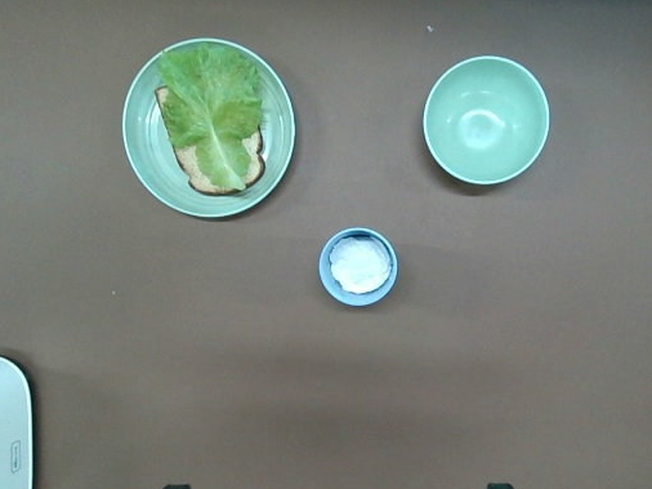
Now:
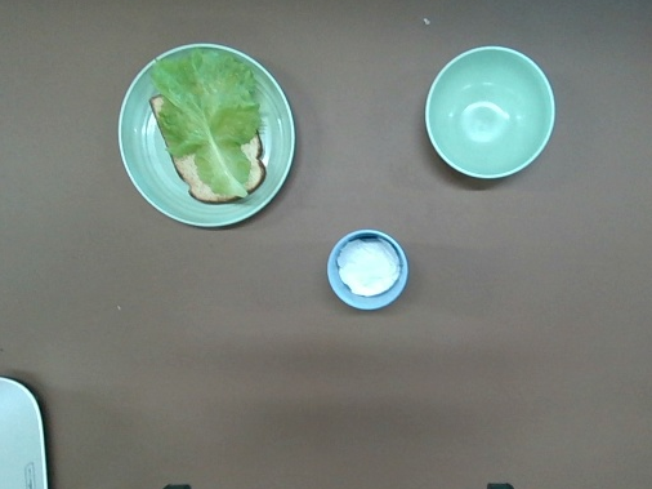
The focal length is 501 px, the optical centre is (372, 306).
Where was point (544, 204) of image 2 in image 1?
[535, 212]
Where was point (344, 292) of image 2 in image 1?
[335, 288]
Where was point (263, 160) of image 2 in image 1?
[263, 155]
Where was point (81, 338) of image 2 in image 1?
[75, 321]
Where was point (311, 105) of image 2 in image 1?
[312, 104]
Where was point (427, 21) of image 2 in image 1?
[430, 28]
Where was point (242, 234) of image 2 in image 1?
[239, 226]
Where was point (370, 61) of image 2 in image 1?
[372, 64]
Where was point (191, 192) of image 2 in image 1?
[190, 183]
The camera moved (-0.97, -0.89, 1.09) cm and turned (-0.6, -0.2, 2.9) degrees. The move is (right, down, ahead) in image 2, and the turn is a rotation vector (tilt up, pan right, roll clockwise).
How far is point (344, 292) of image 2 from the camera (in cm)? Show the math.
Same point in image 1: (335, 288)
Lens distortion: small
Without the rotation = (335, 288) rotated by (0.6, 0.2, -2.9) degrees = (336, 285)
Shift in x = 336 - 344 = -8 px, too small to triangulate
Depth ~ 54.0 cm
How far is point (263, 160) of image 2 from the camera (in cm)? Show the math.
Same point in image 1: (263, 155)
Lens distortion: small
Without the rotation = (263, 155) rotated by (0.6, 0.2, -2.9) degrees = (257, 155)
Shift in x = 257 - 263 = -6 px, too small to triangulate
Depth ~ 57.9 cm
